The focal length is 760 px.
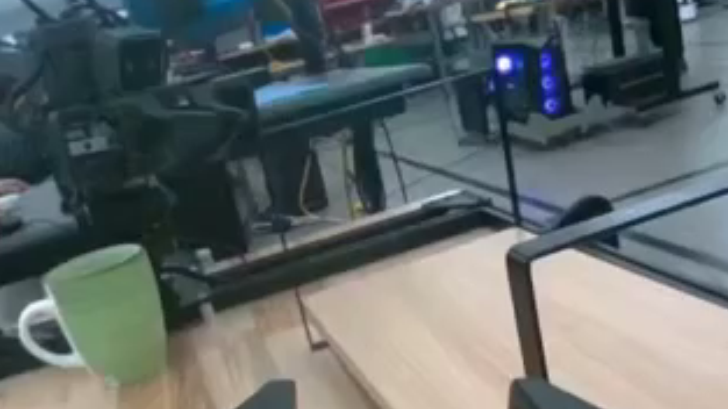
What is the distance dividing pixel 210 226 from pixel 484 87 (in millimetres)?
3994

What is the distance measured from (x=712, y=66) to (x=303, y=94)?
445.7cm

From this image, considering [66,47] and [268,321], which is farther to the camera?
[268,321]

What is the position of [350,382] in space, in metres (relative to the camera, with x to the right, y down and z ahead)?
(-0.011, 0.130, 0.542)

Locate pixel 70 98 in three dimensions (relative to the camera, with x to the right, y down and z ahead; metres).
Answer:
(-0.241, -0.086, 0.620)

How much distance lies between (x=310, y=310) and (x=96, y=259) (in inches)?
8.32

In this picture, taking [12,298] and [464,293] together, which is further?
[12,298]

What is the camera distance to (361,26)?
4.564m

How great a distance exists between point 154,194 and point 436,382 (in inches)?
15.60

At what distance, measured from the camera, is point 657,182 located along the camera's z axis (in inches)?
135.07

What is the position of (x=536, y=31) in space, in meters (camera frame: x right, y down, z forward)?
(1.005, -1.008, 4.607)

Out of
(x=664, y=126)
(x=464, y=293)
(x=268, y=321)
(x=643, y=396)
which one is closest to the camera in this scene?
(x=643, y=396)

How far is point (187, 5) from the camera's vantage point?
3.871 ft

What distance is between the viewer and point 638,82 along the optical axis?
4678 mm

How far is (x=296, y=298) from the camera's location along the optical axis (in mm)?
740

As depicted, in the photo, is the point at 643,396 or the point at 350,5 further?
the point at 350,5

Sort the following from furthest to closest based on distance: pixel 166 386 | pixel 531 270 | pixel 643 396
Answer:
pixel 166 386 → pixel 643 396 → pixel 531 270

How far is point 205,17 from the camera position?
1130mm

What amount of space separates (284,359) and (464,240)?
0.895 feet

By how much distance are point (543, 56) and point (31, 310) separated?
433.5 centimetres

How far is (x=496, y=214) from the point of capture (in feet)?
2.658

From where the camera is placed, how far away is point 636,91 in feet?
15.378

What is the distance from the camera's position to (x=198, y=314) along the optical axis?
75.5cm
